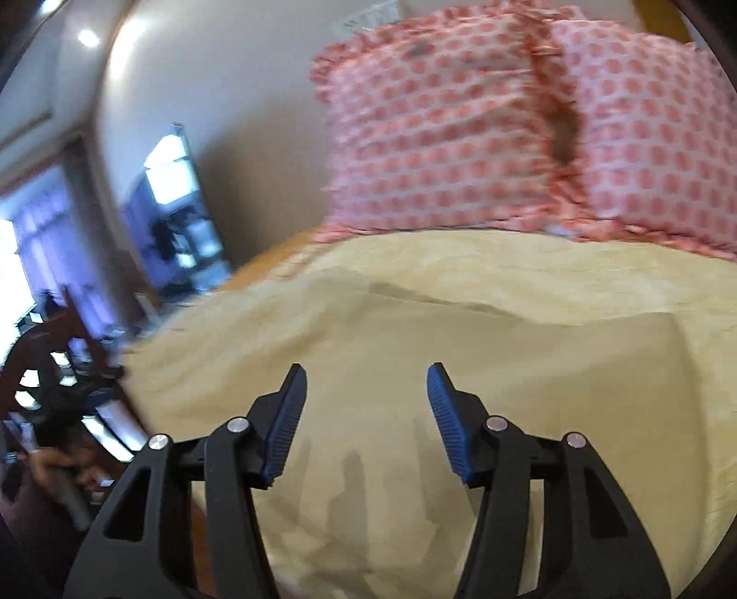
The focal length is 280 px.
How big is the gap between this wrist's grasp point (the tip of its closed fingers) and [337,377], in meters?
0.084

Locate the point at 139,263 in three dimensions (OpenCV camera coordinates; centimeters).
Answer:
(-179.0, -30.7, 166.6)

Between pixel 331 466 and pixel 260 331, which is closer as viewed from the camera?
pixel 331 466

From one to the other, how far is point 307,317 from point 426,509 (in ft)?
0.750

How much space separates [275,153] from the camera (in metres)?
0.701

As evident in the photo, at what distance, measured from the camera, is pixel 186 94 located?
71.0 cm

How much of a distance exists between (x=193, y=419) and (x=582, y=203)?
1.822 feet

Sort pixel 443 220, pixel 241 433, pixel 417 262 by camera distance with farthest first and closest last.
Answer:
1. pixel 443 220
2. pixel 417 262
3. pixel 241 433

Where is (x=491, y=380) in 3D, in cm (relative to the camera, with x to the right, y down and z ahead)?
(7.8, 4.9, 16.2)

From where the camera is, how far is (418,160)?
0.411 meters

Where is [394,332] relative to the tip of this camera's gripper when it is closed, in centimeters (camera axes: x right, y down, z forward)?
(2.1, -1.1, 10.4)

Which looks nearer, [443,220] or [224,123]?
[443,220]

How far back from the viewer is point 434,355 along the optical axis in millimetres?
197

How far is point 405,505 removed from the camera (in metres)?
0.112

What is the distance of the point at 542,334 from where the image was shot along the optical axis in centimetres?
17.8

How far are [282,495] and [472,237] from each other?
373 millimetres

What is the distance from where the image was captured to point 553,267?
0.830 ft

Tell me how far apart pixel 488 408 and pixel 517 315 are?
9.3cm

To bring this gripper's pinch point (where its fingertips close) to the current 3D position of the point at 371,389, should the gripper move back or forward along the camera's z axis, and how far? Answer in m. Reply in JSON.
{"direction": "forward", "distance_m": 0.059}

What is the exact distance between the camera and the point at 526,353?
16.9 cm

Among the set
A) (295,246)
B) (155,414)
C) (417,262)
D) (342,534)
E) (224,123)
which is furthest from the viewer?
(224,123)

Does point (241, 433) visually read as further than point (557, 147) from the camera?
No

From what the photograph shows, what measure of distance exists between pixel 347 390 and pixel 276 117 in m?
0.762

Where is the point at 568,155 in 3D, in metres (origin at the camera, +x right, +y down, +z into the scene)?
(0.342, -0.251, 0.343)

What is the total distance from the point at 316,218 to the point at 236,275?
30.3 cm

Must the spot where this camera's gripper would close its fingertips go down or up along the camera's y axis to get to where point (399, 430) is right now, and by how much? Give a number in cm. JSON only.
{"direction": "down", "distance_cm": 3.9}

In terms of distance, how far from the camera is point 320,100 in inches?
20.99
